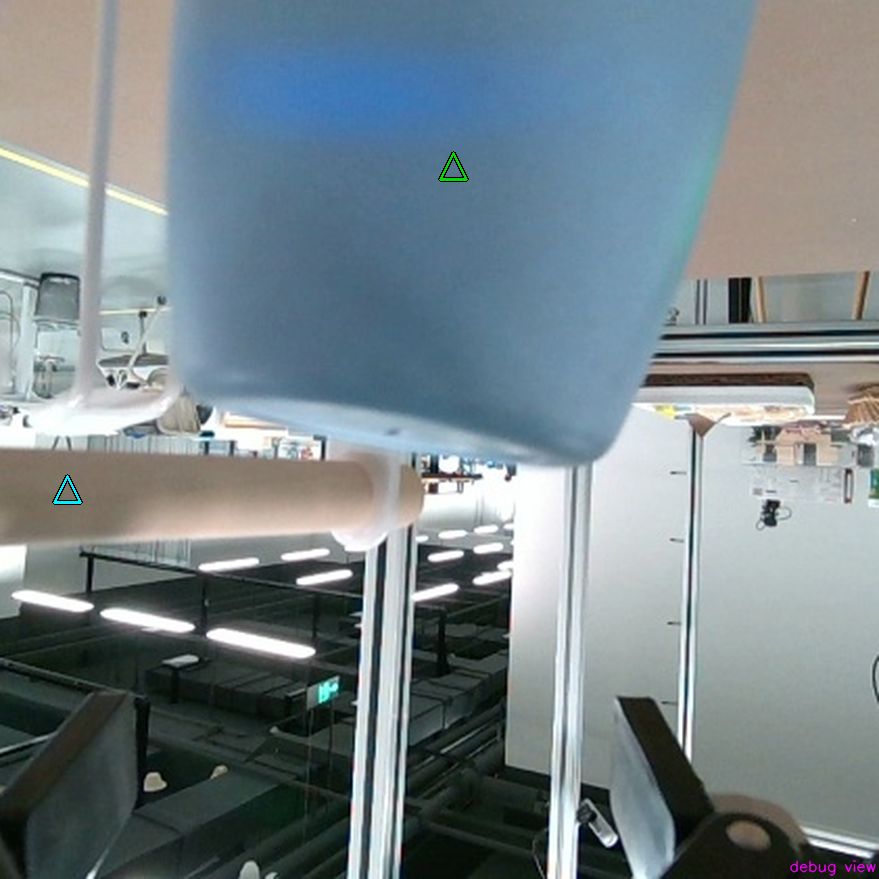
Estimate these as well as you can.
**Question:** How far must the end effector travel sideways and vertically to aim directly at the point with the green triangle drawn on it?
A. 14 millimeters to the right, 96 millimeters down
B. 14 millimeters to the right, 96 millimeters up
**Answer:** B

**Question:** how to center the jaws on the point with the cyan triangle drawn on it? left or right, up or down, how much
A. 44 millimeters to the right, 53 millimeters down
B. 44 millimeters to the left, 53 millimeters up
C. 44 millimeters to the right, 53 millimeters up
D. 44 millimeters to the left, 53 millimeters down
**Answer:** B

